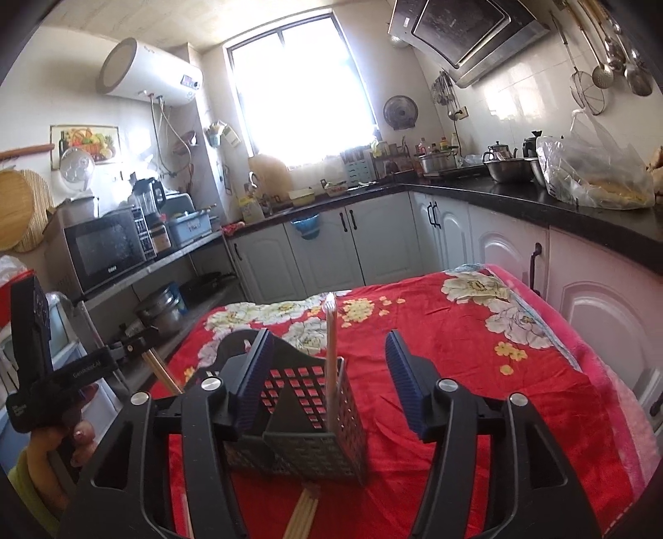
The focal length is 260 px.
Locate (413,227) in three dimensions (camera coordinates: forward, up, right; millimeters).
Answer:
(1563, 295, 538)

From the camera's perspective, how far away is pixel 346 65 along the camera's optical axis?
174.8 cm

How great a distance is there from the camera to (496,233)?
572mm

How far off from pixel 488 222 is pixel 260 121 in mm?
2155

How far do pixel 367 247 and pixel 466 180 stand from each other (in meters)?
0.865

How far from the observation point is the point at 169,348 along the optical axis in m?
0.958

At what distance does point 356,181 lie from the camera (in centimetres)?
198.5

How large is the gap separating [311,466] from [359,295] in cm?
41.2

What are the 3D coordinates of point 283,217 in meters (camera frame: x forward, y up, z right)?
(1.618, 0.364, -0.302)

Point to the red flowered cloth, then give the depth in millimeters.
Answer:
(476, 373), 269 millimeters

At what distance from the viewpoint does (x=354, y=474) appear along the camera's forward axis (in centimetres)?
18.4

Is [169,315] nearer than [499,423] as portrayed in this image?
No

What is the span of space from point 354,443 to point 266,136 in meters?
2.378

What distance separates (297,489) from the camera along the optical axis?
195 millimetres

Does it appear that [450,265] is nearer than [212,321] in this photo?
No

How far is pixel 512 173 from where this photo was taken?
56.1 cm

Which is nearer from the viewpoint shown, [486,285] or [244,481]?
[244,481]

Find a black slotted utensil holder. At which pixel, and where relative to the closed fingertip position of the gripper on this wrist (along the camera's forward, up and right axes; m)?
(314,419), offset (0.119, -0.125, -0.018)

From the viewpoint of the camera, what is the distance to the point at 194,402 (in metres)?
0.064
